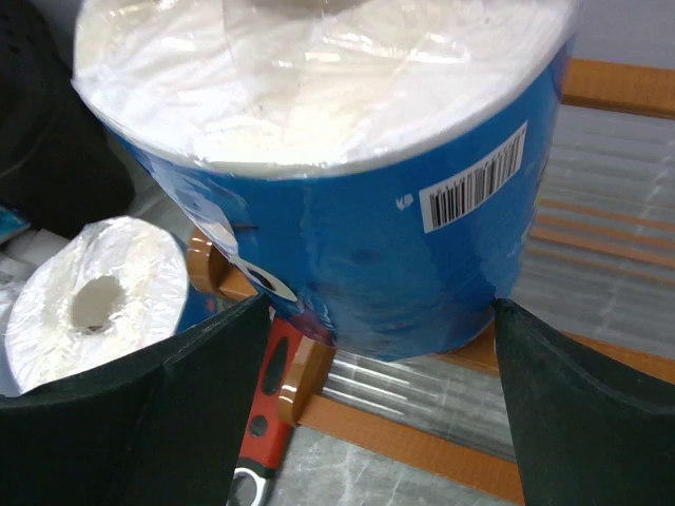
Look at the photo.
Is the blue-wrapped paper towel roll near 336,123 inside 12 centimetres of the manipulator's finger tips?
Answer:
Yep
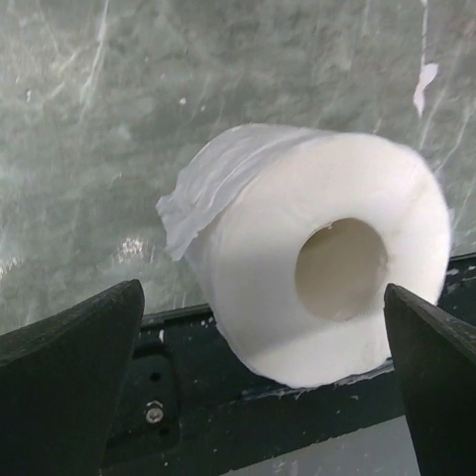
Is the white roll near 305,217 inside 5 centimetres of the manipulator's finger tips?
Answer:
Yep
